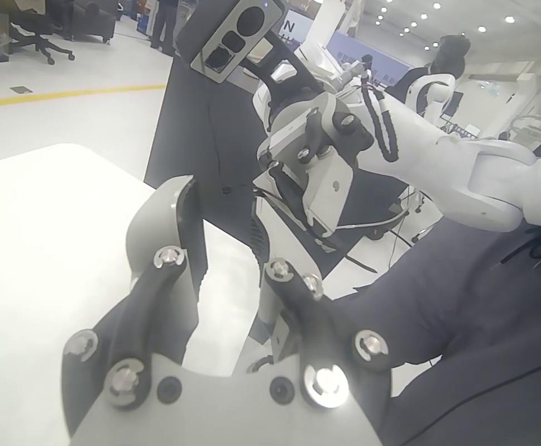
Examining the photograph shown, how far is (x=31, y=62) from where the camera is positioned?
2.153 m

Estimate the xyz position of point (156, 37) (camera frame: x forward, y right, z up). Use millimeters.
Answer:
(4379, -2058, 3418)

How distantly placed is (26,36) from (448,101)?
387.0 cm

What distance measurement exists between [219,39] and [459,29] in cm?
758.6

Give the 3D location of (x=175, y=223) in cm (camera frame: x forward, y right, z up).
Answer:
(9.8, -3.6, 0.0)

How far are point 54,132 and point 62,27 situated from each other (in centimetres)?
227.6

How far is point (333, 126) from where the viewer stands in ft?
0.577

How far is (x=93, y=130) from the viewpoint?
183.9cm

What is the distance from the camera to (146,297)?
0.076m

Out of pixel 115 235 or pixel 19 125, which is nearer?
pixel 115 235

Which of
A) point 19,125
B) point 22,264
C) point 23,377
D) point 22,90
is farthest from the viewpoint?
point 22,90

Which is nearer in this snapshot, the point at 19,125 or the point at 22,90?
the point at 19,125

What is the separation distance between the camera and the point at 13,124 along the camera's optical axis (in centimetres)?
145.9

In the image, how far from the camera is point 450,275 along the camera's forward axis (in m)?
0.593

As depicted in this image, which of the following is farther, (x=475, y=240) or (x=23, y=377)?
(x=475, y=240)

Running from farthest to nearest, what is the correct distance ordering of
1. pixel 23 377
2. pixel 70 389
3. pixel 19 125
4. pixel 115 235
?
pixel 19 125 → pixel 115 235 → pixel 23 377 → pixel 70 389

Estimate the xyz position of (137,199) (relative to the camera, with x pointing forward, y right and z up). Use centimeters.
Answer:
(55.8, -29.5, 5.1)

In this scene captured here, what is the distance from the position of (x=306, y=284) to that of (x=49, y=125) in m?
2.312

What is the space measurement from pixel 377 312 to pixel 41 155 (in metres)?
0.893

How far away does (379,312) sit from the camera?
72.8cm

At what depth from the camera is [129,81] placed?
288.1cm

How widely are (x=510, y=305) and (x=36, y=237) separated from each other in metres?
0.810

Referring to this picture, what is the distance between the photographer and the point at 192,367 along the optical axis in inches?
14.64
